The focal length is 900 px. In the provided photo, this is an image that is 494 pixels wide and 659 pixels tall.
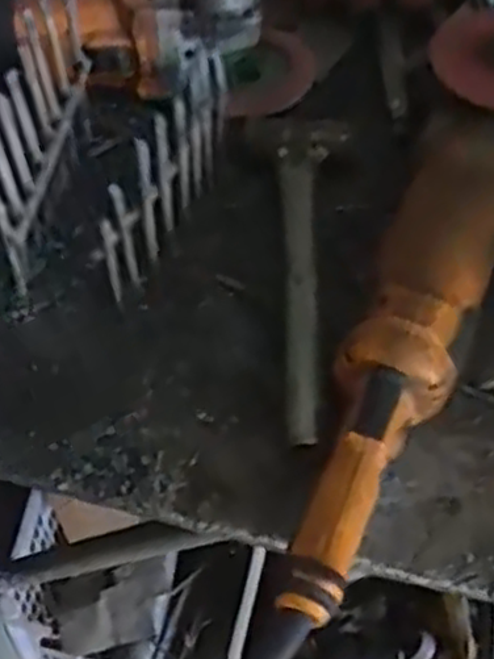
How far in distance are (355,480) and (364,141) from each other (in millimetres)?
261

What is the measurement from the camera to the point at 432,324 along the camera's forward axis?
18.21 inches

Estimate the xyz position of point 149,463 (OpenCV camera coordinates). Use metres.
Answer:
(-0.052, 0.071, 0.473)

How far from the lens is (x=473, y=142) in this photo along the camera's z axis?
537mm

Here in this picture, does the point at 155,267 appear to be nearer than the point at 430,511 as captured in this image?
No

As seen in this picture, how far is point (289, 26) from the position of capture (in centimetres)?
67.8

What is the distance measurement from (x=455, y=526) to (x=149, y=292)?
220mm

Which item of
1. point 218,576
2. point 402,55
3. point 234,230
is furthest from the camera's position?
point 218,576

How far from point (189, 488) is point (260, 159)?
0.810 feet

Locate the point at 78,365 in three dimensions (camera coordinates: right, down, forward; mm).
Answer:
(-97, 20, 512)

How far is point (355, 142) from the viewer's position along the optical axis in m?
0.604

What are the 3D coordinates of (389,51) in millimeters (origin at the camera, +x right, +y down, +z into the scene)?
(99, -194, 670)

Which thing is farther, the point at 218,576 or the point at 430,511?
the point at 218,576

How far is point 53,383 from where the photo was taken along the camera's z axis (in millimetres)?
504

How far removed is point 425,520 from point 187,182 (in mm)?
243

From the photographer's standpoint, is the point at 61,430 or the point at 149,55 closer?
the point at 61,430

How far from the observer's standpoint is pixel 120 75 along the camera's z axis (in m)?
0.622

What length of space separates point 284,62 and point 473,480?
342mm

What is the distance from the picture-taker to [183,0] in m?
0.611

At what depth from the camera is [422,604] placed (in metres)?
1.109

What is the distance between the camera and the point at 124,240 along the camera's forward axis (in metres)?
0.518

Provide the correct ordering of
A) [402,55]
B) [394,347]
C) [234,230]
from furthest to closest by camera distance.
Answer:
[402,55] → [234,230] → [394,347]

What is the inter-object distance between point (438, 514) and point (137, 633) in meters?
0.764
